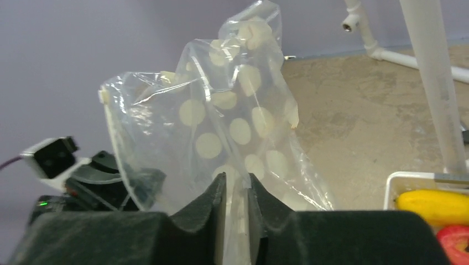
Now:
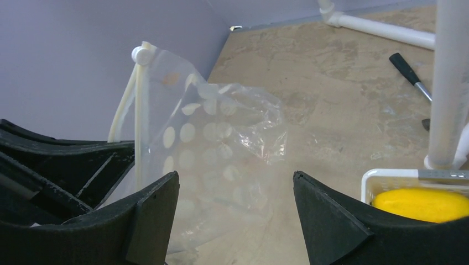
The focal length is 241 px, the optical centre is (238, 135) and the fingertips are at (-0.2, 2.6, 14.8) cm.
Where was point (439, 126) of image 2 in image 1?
[441, 136]
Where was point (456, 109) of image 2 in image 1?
[447, 121]
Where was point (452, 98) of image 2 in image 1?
[440, 110]
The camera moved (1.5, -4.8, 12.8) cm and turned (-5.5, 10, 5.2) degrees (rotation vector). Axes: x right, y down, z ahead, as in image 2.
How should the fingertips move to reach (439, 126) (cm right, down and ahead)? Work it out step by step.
In image 1: (441, 136)
Lens distortion: small
With the camera's turn undone = (441, 136) rotated by (5.5, -10, -5.2) degrees = (377, 99)
Parallax in x = 377 - 439 = -62 px
Pixels from centre = 377 - 238 = 139 px
Depth = (focal length * move right - pixels from centre * move ahead) / parallax = (241 * 1.5 - 139 * 12.8) / (-62) = (361.5 - 1779.2) / (-62) = -1417.7 / (-62) = 22.9 cm
Right of the camera ~ 19.4 cm
Down from the camera ~ -0.9 cm
Offset = (right, down, depth) - fingertips = (19.4, -0.9, 22.9) - (-0.2, 2.6, 14.8) = (19.6, -3.5, 8.1) cm
Between the fingers? no
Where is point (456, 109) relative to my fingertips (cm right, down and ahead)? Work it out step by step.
In image 1: (447, 121)
Lens distortion: small
With the camera's turn undone = (447, 121) rotated by (5.5, -10, -5.2) degrees = (382, 85)
Parallax in x = 382 - 456 = -74 px
Pixels from centre = 382 - 238 = 144 px
Depth = (focal length * move right - pixels from centre * move ahead) / parallax = (241 * 1.5 - 144 * 12.8) / (-74) = (361.5 - 1843.2) / (-74) = -1481.7 / (-74) = 20.0 cm
Right of the camera ~ 18.3 cm
Down from the camera ~ -2.2 cm
Offset = (right, down, depth) - fingertips = (18.3, -2.2, 20.0) - (-0.2, 2.6, 14.8) = (18.5, -4.8, 5.2) cm
Between the fingers? no
